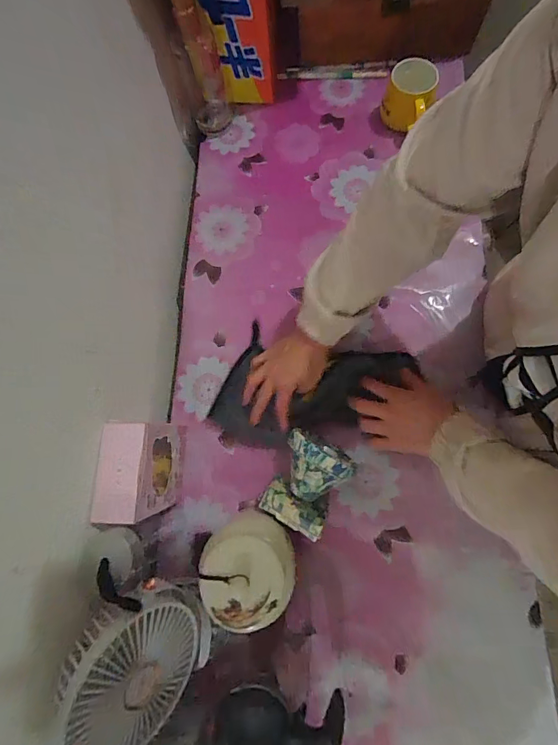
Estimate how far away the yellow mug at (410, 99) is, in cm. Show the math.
Edges: (422, 58), (398, 132)
True size ~ 14.7 cm
Apparent size = sqrt((422 - 398)**2 + (132 - 58)**2) = 78 px
Focal length ~ 390 px
Depth = focal length * true size / apparent size = 390 * 14.7 / 78 = 73.5 cm
